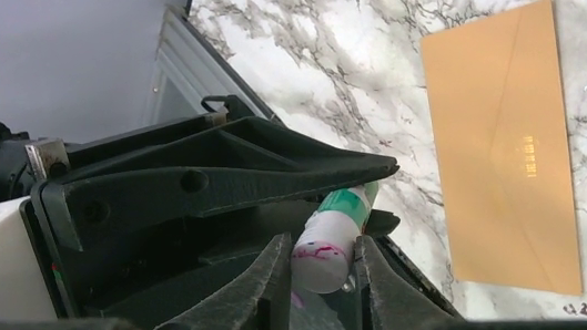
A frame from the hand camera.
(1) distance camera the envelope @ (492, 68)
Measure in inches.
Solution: Approximately 13.4 inches
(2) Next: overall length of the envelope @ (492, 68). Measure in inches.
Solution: Approximately 8.6 inches
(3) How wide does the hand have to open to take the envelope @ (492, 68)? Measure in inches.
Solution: Approximately 4.2 inches
